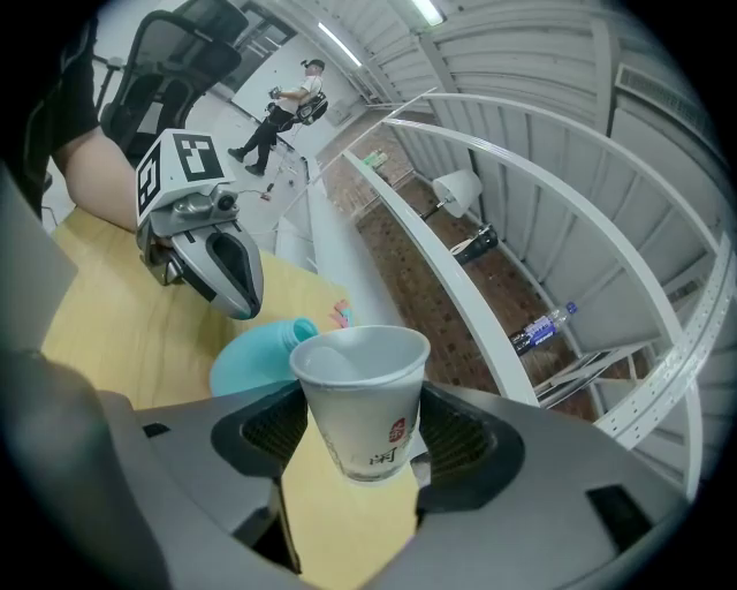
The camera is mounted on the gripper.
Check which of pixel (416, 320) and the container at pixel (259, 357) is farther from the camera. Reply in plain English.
Pixel (416, 320).

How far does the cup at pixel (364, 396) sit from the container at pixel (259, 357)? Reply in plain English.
roughly 9.1cm

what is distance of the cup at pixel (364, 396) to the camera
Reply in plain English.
About 5.8cm.

